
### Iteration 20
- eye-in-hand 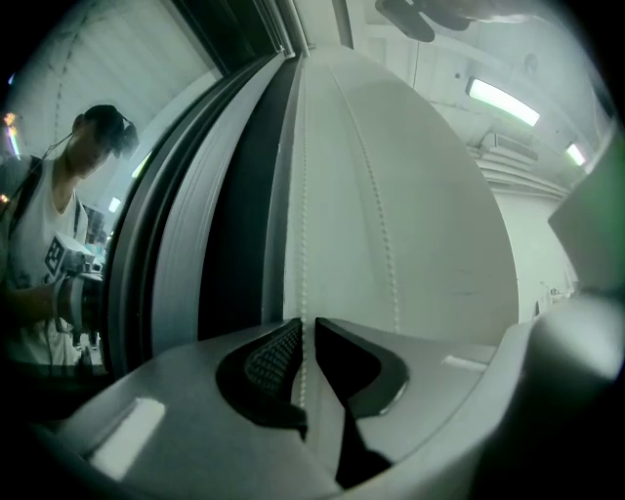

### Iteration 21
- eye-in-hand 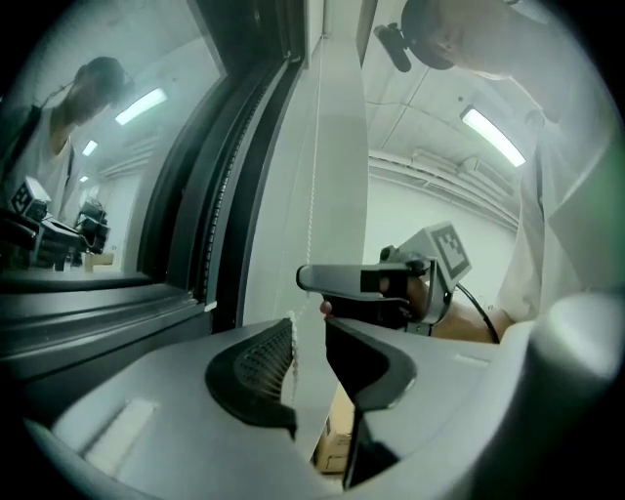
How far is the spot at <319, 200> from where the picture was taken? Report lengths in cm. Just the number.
30.1
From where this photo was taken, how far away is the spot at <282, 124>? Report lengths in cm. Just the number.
32.3
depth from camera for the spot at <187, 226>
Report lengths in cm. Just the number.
21.0
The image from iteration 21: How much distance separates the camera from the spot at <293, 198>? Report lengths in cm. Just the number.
30.3
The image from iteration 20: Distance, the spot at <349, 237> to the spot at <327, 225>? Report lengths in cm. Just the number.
2.3
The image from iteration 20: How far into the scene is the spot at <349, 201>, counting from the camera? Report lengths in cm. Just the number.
13.7
